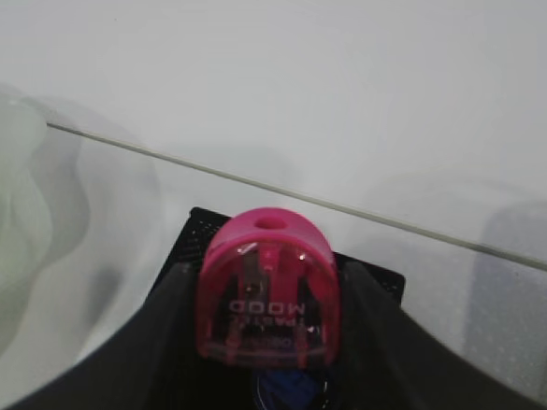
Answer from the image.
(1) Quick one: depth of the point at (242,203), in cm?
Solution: 28.0 cm
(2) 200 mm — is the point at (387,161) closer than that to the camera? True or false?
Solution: false
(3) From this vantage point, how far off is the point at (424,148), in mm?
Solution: 299 mm
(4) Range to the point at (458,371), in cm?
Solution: 7.4 cm
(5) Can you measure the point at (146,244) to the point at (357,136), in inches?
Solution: 6.0 in
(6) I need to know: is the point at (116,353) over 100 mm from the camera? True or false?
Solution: false
